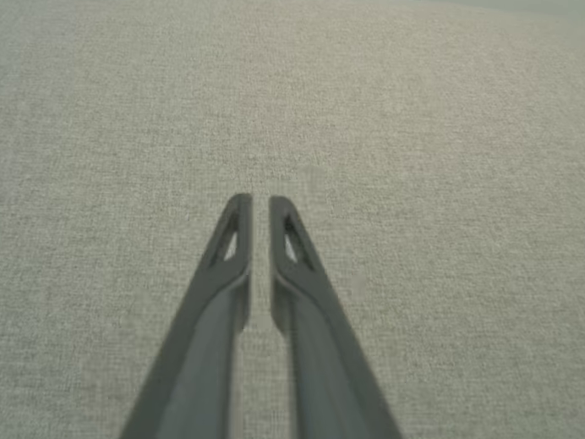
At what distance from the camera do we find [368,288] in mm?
192

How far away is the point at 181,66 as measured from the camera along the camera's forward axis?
0.878 ft

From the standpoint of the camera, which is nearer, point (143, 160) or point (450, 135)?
point (143, 160)

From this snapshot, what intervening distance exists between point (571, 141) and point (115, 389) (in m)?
0.298

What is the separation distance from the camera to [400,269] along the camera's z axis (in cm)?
20.0

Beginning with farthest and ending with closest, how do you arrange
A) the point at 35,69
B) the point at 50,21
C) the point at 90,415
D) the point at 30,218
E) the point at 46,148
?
the point at 50,21 > the point at 35,69 > the point at 46,148 > the point at 30,218 > the point at 90,415

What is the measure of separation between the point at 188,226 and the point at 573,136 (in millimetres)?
254

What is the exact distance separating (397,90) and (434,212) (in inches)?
4.12

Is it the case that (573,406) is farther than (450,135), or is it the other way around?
(450,135)

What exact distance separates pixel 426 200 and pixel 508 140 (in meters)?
0.084

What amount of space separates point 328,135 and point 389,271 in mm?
90

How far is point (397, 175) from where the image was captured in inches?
9.20

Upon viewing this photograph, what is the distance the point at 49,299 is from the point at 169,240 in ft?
0.183

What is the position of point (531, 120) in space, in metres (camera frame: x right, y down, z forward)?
(0.158, -0.066, 0.284)

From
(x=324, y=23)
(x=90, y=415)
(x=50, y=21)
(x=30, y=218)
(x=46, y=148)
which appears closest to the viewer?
(x=90, y=415)

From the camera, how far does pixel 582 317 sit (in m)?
0.204

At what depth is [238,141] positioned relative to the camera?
22.9cm

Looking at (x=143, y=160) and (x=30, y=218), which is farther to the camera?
(x=143, y=160)

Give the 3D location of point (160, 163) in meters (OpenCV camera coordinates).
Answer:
(-0.070, -0.030, 0.211)

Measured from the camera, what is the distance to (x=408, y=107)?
0.896ft

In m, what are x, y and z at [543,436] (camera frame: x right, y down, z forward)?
(0.099, 0.086, 0.177)

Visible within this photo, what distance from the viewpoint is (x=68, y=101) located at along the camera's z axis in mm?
230

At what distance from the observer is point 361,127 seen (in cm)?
25.4
